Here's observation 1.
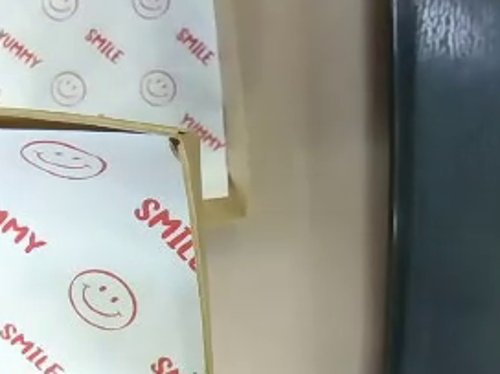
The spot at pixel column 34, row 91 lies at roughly thirty-three centimetres from the camera.
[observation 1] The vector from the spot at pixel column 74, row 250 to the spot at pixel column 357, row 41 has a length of twenty-two centimetres.
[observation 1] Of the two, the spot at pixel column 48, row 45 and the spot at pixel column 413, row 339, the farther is the spot at pixel column 413, row 339.
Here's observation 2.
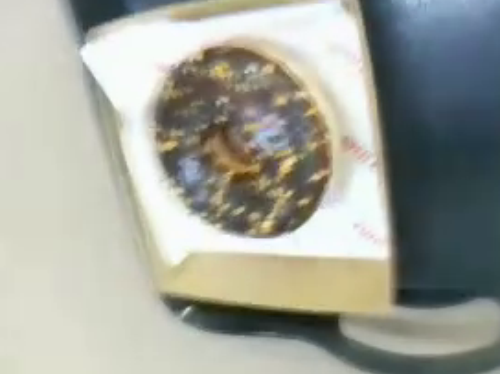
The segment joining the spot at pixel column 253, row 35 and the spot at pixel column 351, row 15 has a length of five centimetres.
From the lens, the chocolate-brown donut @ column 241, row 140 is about thirty centimetres away.
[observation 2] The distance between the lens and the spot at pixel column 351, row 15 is twenty-five centimetres.
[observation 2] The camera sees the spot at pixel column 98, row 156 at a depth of thirty-eight centimetres.
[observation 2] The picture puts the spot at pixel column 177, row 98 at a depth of thirty centimetres.
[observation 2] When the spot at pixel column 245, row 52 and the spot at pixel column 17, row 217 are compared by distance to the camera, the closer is the spot at pixel column 245, row 52.
